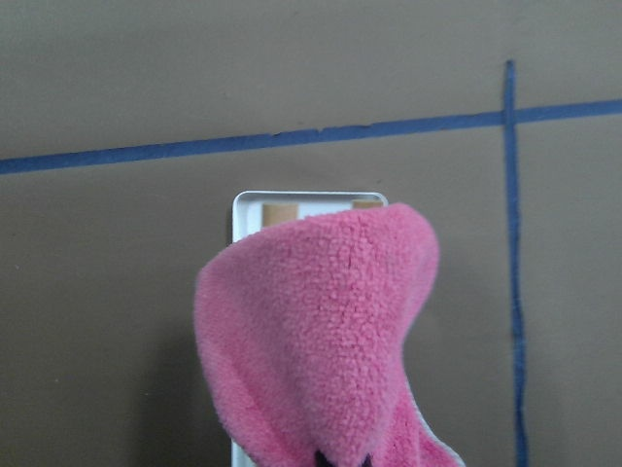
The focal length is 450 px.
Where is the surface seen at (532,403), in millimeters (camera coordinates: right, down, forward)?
(167, 126, 341)

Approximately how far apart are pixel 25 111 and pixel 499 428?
0.409 m

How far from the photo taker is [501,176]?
0.323 metres

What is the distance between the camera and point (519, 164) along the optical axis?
1.057 ft

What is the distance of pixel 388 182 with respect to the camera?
320 millimetres

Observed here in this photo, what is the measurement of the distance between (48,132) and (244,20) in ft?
0.504

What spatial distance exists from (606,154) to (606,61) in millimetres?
65

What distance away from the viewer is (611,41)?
315 millimetres

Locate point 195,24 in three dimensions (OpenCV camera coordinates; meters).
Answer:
(-0.078, -0.142, 0.304)

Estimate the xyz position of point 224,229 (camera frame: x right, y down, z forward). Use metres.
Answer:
(-0.061, -0.005, 0.319)

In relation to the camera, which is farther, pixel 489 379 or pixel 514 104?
pixel 489 379

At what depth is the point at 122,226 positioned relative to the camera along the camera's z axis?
31.6 cm

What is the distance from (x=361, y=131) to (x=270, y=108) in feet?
0.212

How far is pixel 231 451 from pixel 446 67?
317mm

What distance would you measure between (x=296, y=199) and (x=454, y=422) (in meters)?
0.205

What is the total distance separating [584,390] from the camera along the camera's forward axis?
1.123ft

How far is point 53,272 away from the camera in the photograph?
1.041 feet

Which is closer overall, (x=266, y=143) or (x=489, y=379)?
(x=266, y=143)

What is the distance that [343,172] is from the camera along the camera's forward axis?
31.8cm

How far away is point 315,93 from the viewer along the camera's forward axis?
312 mm

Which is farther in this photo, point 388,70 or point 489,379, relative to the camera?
point 489,379
